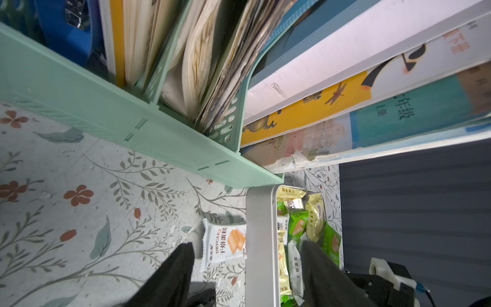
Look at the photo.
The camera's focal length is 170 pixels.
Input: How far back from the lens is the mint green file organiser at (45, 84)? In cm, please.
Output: ~10.5 cm
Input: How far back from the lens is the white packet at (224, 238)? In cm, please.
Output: ~22.3 cm
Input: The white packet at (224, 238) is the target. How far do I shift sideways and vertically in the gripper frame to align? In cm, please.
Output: 2.7 cm left, 10.5 cm down
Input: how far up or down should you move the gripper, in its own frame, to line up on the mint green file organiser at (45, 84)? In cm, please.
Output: 7.6 cm up
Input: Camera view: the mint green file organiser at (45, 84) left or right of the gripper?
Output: left
